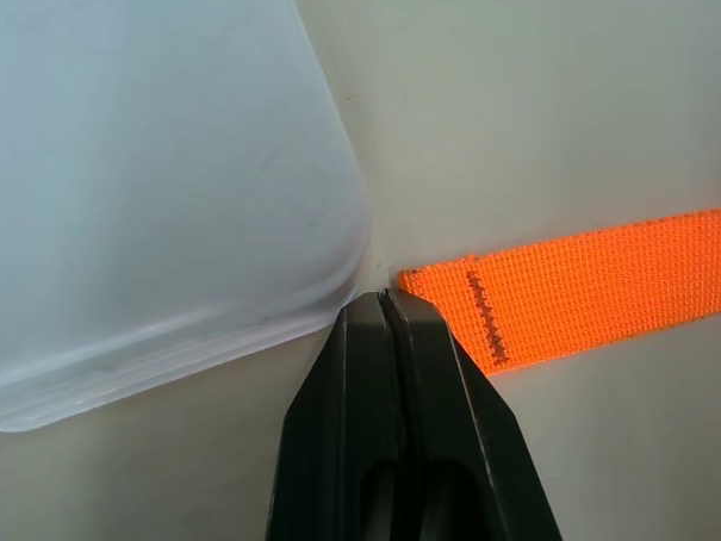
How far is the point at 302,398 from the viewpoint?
6.5cm

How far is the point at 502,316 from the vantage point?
0.329 feet

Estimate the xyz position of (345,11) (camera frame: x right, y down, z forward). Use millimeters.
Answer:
(-4, -62, 112)

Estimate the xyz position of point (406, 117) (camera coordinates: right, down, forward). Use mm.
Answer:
(11, -36, 110)

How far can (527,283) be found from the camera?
0.103 metres

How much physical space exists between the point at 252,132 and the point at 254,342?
4.1cm

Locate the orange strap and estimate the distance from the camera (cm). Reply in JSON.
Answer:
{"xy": [575, 292], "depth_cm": 10.4}

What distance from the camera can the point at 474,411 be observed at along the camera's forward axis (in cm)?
6.2

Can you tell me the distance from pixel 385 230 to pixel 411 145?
2.2cm

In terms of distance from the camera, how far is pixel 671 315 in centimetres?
10.7

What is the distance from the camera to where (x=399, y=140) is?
0.108 m

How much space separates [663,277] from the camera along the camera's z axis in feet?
0.353

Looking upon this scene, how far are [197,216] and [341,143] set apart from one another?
33 mm

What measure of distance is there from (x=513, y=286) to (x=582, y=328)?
0.018 metres

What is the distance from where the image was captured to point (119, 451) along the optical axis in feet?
0.277
